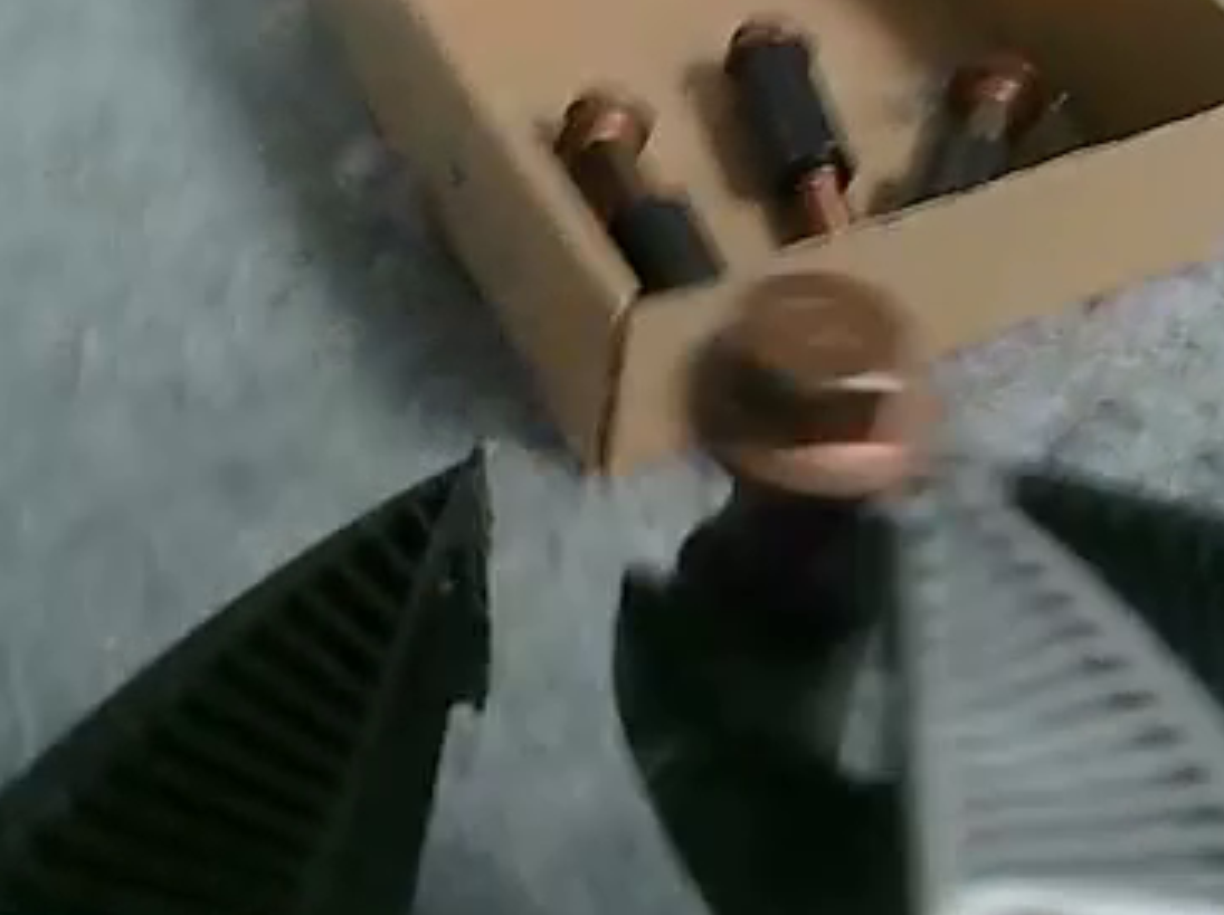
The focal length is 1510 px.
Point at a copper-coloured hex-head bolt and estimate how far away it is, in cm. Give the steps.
Location: (816, 403)
Endpoints: (699, 385), (920, 385)
Span in the image = 920 - 699 = 221 px
Physical span ≈ 1.8 cm
Distance from the camera = focal length × physical span / span in the image = 1510 × 1.8 / 221 = 12.3 cm
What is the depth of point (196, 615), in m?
0.249
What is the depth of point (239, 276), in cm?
30.1
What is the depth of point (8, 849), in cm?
8.5
